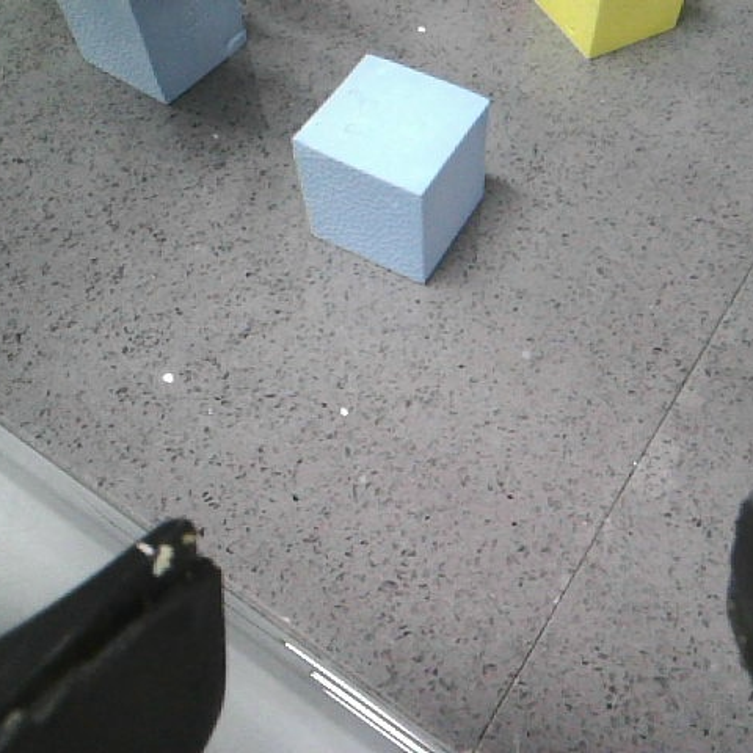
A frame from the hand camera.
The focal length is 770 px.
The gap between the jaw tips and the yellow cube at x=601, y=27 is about 36.5 cm.
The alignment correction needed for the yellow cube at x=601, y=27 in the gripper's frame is 7.2 cm to the right and 9.0 cm up.
